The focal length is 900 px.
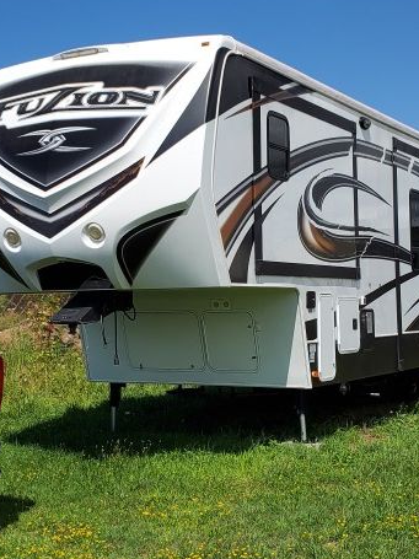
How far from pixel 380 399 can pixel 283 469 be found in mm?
5011

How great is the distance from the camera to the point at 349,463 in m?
7.99

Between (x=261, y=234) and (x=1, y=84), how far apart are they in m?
2.70

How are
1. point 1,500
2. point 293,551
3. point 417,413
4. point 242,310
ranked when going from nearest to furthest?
point 293,551
point 1,500
point 242,310
point 417,413

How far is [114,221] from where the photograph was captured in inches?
282

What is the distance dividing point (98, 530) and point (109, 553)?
509mm

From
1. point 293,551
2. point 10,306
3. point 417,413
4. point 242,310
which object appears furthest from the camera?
point 10,306

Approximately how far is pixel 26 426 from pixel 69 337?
17.3ft

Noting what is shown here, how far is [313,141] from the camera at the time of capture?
28.8 feet

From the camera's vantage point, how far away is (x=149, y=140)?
7.17 meters

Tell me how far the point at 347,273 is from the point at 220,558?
426cm

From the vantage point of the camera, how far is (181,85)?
7239mm

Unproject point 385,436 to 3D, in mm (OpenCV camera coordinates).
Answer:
(1798, 1605, 9319)

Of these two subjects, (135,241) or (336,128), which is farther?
(336,128)

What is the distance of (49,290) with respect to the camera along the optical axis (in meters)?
8.05

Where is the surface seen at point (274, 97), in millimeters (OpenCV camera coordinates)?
(589, -1647, 8127)

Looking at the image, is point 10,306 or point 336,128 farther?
point 10,306

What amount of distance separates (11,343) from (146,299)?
7.54 meters

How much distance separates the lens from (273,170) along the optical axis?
26.5 ft

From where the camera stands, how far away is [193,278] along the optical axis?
7.31m

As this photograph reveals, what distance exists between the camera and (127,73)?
743 centimetres

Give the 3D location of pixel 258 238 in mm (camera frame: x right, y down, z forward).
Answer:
(425, -354, 7816)

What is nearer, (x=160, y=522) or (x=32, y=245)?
(x=160, y=522)
